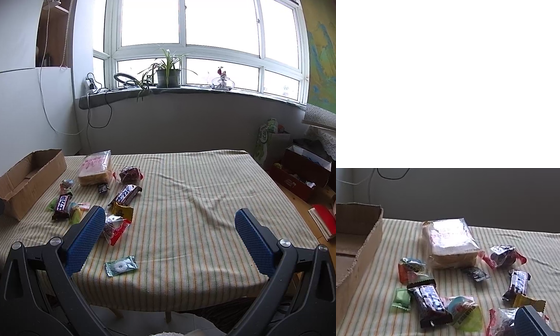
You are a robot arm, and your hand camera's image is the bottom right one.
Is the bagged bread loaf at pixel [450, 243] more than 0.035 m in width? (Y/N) Y
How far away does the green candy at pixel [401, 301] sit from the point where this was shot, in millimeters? Approx. 294 mm
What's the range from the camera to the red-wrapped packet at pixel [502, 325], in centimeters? Approx. 24.7 cm
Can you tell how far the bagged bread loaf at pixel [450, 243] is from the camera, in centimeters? Approx. 37.8 cm
